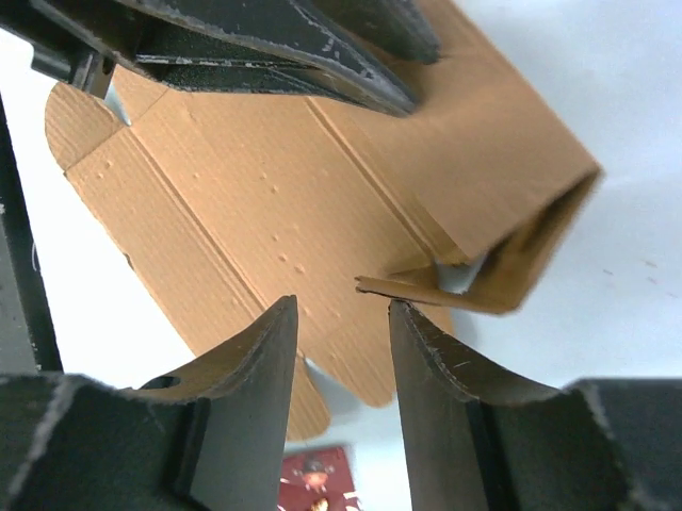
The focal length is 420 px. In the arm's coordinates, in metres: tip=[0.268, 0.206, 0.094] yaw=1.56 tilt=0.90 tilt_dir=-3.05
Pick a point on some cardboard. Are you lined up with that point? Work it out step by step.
Cardboard: pixel (240, 201)
Where the gripper would land, going straight down: (363, 289)
Gap right in the image ≈ -0.071 m
Gap up in the image ≈ 0.049 m
Image right, in the arm's axes = (cos(yaw), sin(yaw)) = (cos(1.56), sin(1.56)) = (0.011, 1.000)
Image up, in the arm's axes = (-sin(yaw), cos(yaw)) = (-1.000, 0.011)
Move = gap right × image right + gap up × image up = -0.071 × (0.011, 1.000) + 0.049 × (-1.000, 0.011) = (-0.050, -0.070) m
New position = tip + move = (0.268, 0.206) + (-0.050, -0.070) = (0.218, 0.136) m
Length of the move = √((-0.050)² + (-0.070)²) = 0.086 m
Lined up (within 0.02 m)? 0.086 ≥ 0.02, so no
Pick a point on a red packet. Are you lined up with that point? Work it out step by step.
Red packet: pixel (315, 483)
Where the gripper would land, going straight down: (363, 289)
Gap right in the image ≈ -0.029 m
Gap up in the image ≈ -0.112 m
Image right, in the arm's axes = (cos(yaw), sin(yaw)) = (cos(1.56), sin(1.56)) = (0.011, 1.000)
Image up, in the arm's axes = (-sin(yaw), cos(yaw)) = (-1.000, 0.011)
Move = gap right × image right + gap up × image up = -0.029 × (0.011, 1.000) + (-0.112) × (-1.000, 0.011) = (0.112, -0.030) m
New position = tip + move = (0.268, 0.206) + (0.112, -0.030) = (0.380, 0.176) m
Length of the move = √(0.112² + (-0.030)²) = 0.116 m
Lined up (within 0.02 m)? 0.116 ≥ 0.02, so no
